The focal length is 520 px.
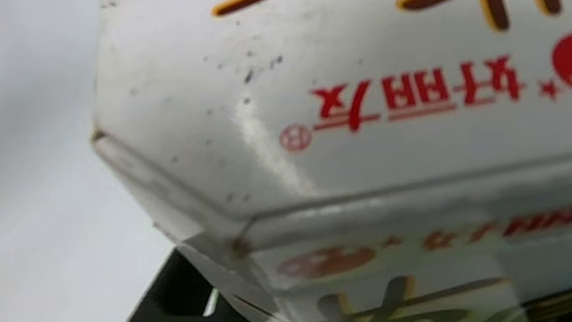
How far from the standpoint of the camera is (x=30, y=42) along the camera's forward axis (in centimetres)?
46.2

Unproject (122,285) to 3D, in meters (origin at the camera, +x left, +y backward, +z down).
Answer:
(0.088, -0.292, 0.068)

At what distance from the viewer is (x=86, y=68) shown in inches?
16.58

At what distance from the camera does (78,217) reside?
331 mm

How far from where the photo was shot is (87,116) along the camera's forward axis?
38.6 cm

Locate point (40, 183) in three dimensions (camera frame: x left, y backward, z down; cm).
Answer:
(16.0, -35.9, 1.5)

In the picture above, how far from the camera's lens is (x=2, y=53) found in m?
0.462

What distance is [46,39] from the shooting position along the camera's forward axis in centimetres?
45.8

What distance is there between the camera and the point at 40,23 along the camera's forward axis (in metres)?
0.475

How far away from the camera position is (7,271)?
12.71 inches

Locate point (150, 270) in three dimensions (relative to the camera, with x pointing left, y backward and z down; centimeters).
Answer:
(7.4, -29.3, 6.0)

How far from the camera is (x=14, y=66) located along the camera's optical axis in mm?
445
